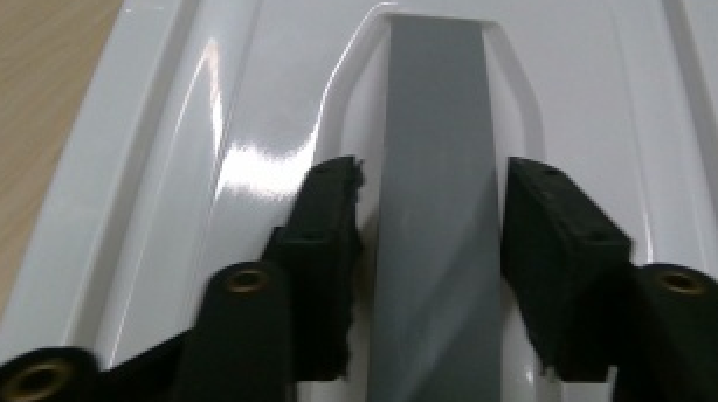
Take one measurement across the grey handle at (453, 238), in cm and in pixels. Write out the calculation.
True size ~ 2.2 cm
Edge pixels: (380, 235), (497, 240)
Size in the image = sqrt((497 - 380)**2 + (240 - 235)**2) = 117 px
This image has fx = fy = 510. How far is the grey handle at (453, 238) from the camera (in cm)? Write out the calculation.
Depth = focal length * true size / size in the image = 510 * 2.2 / 117 = 9.6 cm
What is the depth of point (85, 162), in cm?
10.2
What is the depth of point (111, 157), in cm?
10.3
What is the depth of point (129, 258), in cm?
9.9
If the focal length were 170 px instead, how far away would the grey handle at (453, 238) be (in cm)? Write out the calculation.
Depth = focal length * true size / size in the image = 170 * 2.2 / 117 = 3.2 cm
